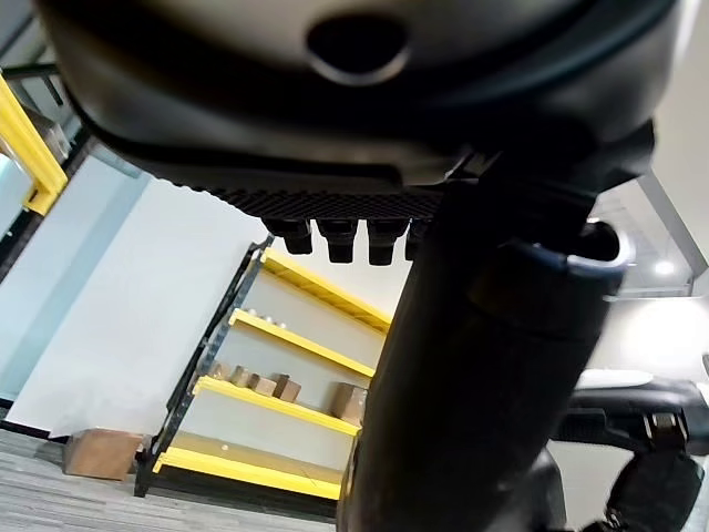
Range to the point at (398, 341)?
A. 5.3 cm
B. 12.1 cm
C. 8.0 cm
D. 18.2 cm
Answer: C
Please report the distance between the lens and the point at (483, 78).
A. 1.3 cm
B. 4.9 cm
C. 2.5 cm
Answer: B
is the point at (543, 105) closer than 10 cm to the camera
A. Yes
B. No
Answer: A
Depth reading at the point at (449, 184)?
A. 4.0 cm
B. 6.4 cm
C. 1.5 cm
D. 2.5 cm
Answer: B
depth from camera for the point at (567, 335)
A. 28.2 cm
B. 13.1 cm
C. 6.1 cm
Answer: C
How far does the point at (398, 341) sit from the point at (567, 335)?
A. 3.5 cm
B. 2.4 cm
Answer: A
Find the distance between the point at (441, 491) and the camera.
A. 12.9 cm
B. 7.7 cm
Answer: B
